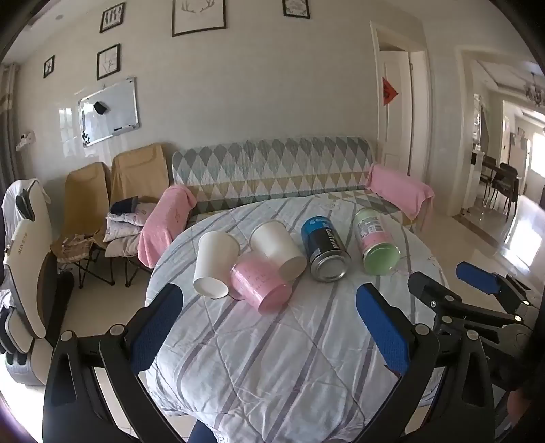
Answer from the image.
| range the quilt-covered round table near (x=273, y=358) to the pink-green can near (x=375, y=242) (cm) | 21.8 |
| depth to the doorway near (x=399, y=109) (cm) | 202.0 |
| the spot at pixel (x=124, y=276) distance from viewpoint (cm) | 134.6 |
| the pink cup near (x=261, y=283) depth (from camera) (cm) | 24.9 |
